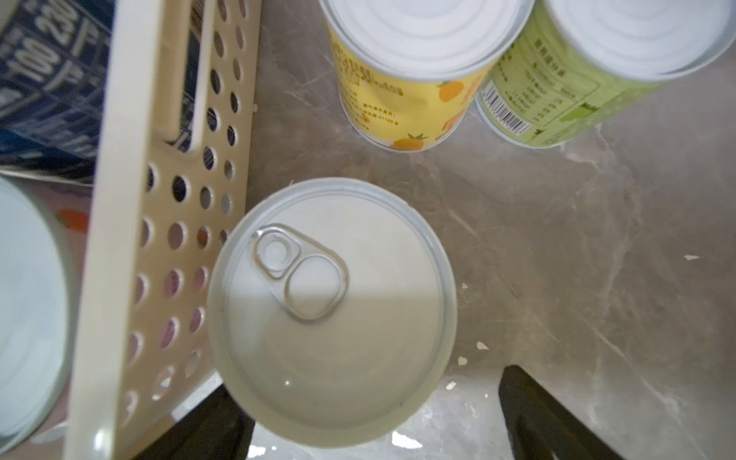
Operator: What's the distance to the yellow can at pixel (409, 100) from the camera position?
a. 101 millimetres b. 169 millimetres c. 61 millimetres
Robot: a. 101 millimetres
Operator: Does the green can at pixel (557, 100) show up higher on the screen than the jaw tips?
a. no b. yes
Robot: b. yes
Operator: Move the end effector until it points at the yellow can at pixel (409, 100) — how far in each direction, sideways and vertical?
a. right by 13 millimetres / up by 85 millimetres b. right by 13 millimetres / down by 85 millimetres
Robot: a. right by 13 millimetres / up by 85 millimetres
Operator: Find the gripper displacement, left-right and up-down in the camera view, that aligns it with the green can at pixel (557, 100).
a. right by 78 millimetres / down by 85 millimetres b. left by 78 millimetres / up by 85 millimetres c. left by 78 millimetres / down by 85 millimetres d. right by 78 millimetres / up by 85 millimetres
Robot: d. right by 78 millimetres / up by 85 millimetres
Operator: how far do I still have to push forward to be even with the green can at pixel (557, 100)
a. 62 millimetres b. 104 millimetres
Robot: a. 62 millimetres
